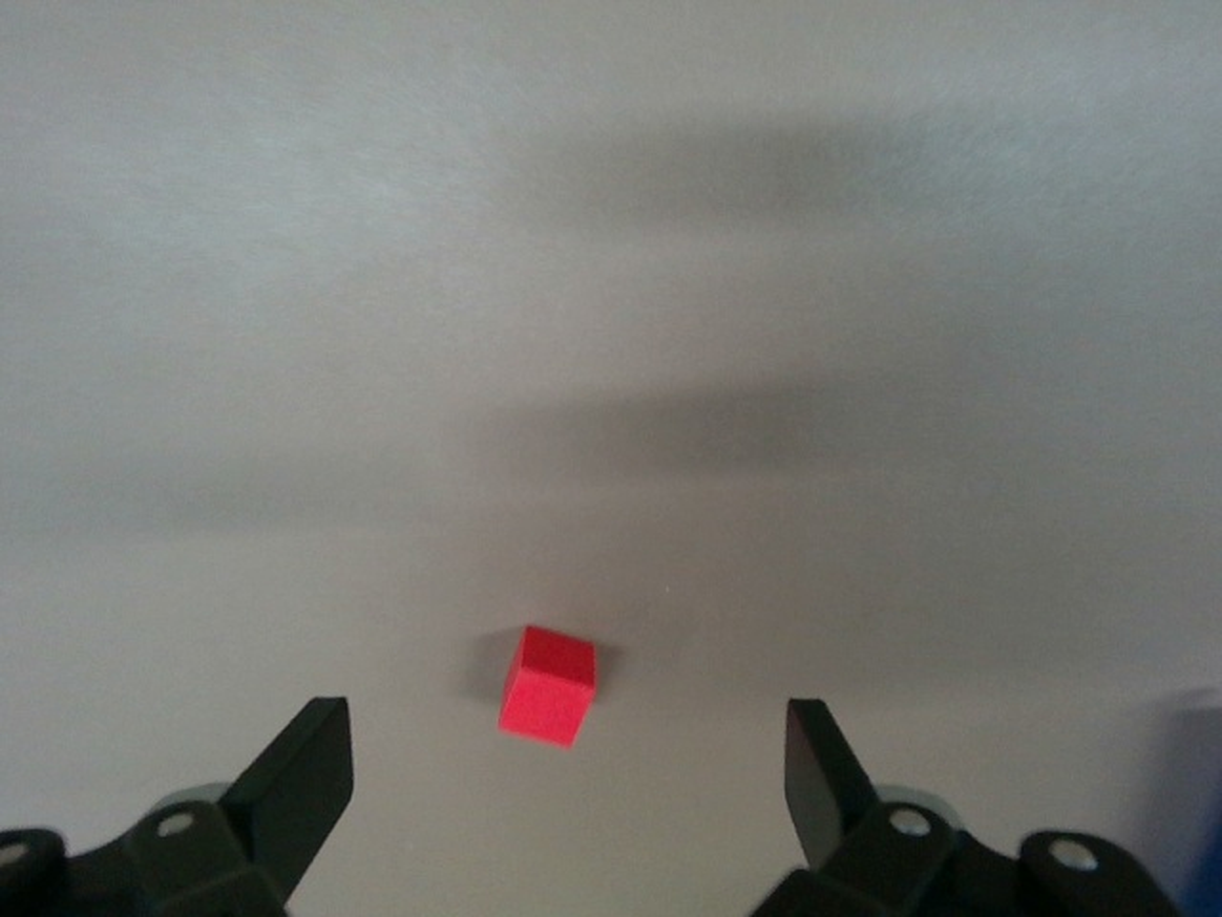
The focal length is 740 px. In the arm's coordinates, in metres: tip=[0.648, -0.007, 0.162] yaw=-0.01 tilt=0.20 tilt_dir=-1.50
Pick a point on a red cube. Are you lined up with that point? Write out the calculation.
Red cube: pixel (548, 686)
Spot straight below the gripper: (586, 503)
Gap right in the image ≈ -0.017 m
Gap up in the image ≈ -0.076 m
Image right, in the arm's axes = (cos(yaw), sin(yaw)) = (cos(-0.01), sin(-0.01)) = (1.000, -0.010)
Image up, in the arm's axes = (-sin(yaw), cos(yaw)) = (0.010, 1.000)
Move = gap right × image right + gap up × image up = -0.017 × (1.000, -0.010) + (-0.076) × (0.010, 1.000) = (-0.018, -0.076) m
Target = tip + move = (0.648, -0.007) + (-0.018, -0.076) = (0.630, -0.083) m
Length of the move = √((-0.018)² + (-0.076)²) = 0.078 m
Lined up (within 0.02 m)? 0.078 ≥ 0.02, so no
